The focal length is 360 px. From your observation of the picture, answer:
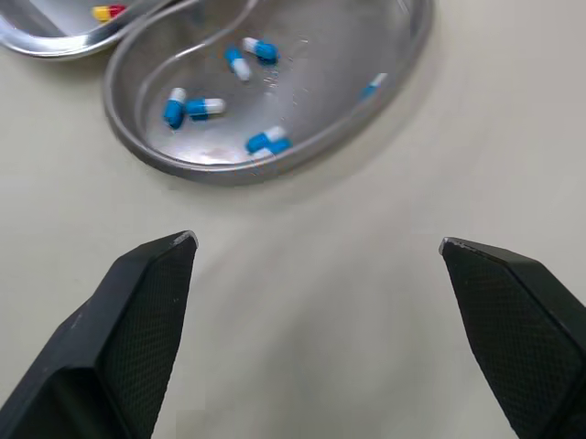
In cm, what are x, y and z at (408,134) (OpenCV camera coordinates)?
(5.7, -4.2, 17.0)

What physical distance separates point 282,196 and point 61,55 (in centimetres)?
13.9

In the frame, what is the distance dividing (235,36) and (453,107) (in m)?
0.12

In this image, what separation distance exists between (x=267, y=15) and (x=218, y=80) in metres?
0.05

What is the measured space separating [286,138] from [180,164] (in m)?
0.05

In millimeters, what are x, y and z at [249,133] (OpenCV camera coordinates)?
(-21, -43, 175)

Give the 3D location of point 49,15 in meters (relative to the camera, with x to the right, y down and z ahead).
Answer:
(-0.144, -0.123, 0.210)

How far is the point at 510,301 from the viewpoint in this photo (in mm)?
71

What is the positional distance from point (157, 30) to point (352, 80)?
10.4 centimetres

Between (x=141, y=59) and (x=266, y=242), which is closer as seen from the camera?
(x=266, y=242)

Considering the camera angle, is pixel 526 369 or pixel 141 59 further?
pixel 141 59

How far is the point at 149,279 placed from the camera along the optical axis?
2.70 inches

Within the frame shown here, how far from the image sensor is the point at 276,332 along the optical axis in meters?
0.13

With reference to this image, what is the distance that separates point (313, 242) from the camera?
0.503 ft

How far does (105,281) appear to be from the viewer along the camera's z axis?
6.7 centimetres

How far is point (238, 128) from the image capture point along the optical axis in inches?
6.99

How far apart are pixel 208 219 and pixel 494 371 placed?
12.4 centimetres

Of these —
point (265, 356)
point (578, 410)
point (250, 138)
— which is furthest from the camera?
point (250, 138)

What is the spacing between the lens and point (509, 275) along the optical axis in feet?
0.23

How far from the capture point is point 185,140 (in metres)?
0.18

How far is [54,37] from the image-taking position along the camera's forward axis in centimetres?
20.0

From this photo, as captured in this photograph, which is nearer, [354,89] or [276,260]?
[276,260]

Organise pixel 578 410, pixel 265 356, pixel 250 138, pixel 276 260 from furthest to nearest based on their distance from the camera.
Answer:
pixel 250 138, pixel 276 260, pixel 265 356, pixel 578 410
